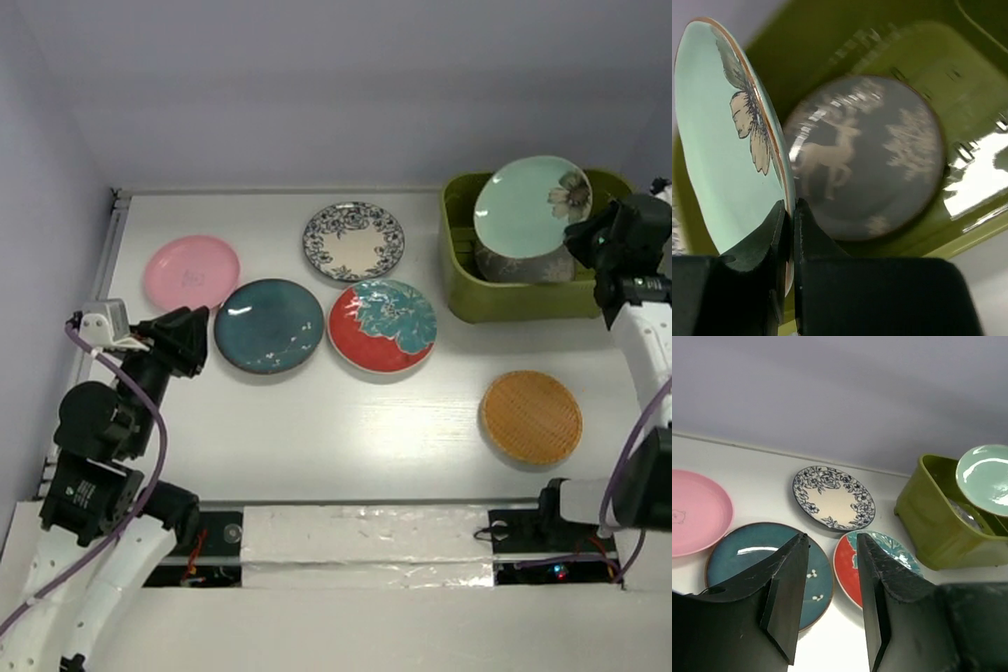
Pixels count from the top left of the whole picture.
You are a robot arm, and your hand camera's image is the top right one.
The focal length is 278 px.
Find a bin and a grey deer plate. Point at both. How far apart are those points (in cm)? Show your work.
Bin: pixel (906, 42), depth ≈ 35.7 cm
Grey deer plate: pixel (872, 157), depth ≈ 34.1 cm
Offset across the image ≈ 15.9 cm
Depth offset = 35.7 - 34.1 = 1.6 cm
Total distance = √(offset across the image² + depth offset²) = √(15.9² + 1.6²) = 16.0 cm
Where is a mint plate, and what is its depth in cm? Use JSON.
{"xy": [721, 140], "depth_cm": 21.8}
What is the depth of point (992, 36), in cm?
27.5
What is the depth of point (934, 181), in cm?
30.5
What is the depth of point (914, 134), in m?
0.319
